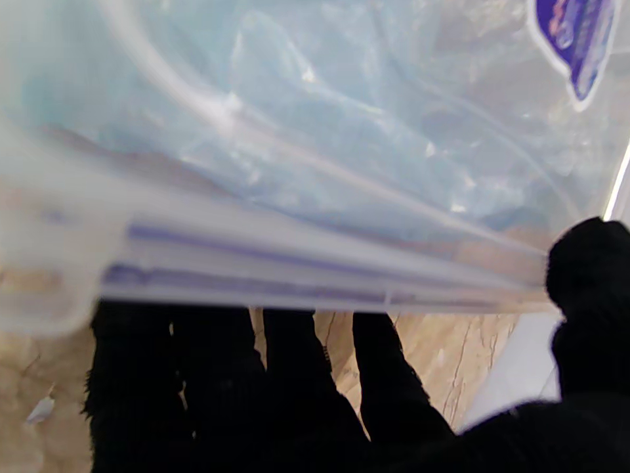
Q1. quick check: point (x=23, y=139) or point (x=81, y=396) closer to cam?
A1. point (x=23, y=139)

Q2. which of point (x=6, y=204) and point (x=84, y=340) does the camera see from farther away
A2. point (x=84, y=340)

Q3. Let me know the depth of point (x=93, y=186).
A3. 0.085 meters

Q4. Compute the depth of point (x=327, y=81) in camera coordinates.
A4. 0.116 meters

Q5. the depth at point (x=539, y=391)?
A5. 0.347 meters

